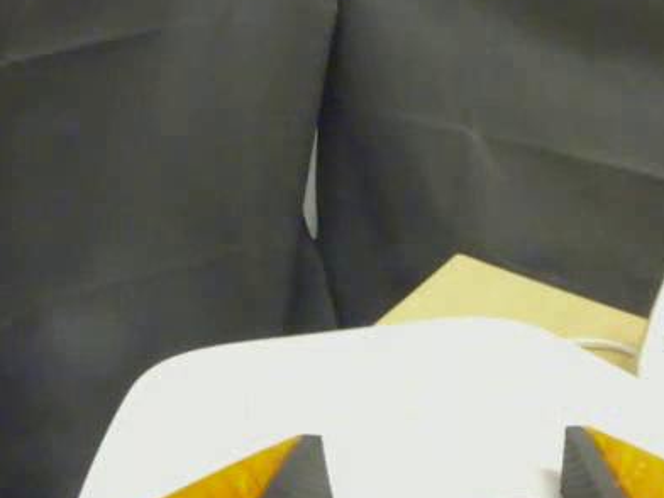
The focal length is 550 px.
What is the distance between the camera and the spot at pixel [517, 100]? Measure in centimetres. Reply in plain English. Roughly 71.6 centimetres.
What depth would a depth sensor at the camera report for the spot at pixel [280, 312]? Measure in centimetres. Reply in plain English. Approximately 104.7 centimetres.
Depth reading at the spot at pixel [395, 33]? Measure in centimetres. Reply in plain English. Maybe 78.0 centimetres.
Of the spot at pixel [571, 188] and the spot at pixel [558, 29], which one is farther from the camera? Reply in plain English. Probably the spot at pixel [571, 188].
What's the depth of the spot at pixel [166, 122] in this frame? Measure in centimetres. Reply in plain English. It's 75.1 centimetres away.
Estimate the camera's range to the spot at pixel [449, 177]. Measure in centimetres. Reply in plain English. Somewhere near 84.9 centimetres.
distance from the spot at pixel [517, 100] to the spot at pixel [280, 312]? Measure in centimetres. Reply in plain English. It's about 62.5 centimetres.
